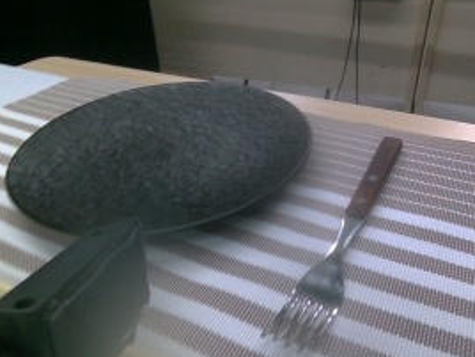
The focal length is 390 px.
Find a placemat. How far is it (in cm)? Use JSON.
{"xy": [410, 288], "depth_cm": 19.3}
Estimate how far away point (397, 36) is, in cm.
125.8
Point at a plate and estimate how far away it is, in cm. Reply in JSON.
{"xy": [155, 155], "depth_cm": 28.7}
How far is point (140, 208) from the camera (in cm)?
23.3
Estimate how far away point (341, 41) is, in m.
1.315
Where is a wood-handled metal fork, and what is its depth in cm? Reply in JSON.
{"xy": [348, 244], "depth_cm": 21.8}
